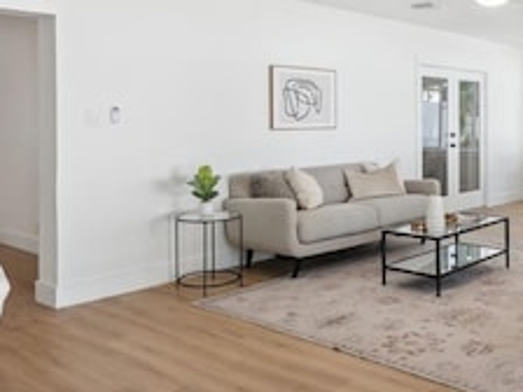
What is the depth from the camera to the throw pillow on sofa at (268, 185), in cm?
553.9
